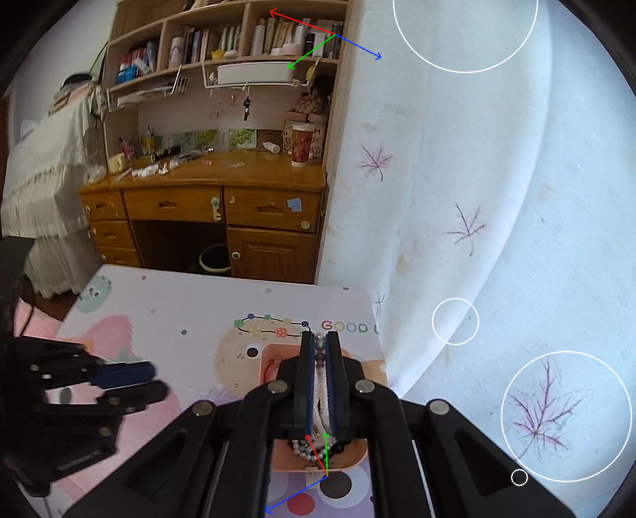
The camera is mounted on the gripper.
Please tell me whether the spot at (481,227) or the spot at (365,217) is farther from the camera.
the spot at (365,217)
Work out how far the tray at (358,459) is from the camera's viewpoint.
8.7 inches
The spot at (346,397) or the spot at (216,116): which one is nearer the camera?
the spot at (346,397)
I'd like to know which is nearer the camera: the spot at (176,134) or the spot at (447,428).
the spot at (447,428)
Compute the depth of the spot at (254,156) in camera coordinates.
38.2 inches
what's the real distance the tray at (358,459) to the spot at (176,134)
60.6 inches
